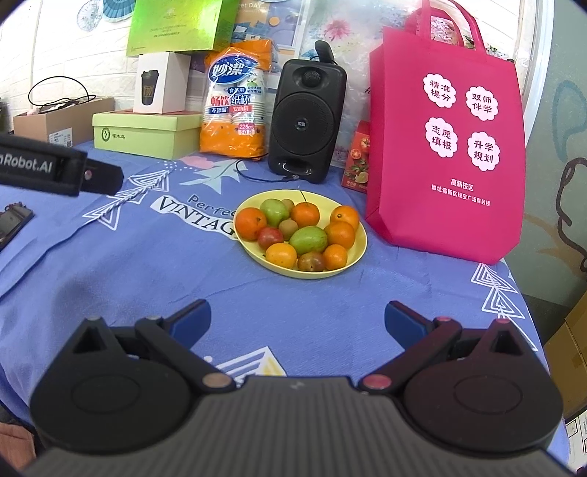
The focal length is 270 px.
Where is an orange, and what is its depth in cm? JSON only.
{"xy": [249, 221], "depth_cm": 34.0}
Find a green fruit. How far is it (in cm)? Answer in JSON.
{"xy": [308, 239], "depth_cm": 33.0}
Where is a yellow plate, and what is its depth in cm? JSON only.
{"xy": [253, 249], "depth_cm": 34.0}
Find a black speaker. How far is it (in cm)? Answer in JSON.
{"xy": [310, 90], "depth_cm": 44.2}
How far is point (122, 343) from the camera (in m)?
0.071
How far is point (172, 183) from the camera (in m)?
0.450
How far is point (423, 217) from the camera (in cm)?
38.1
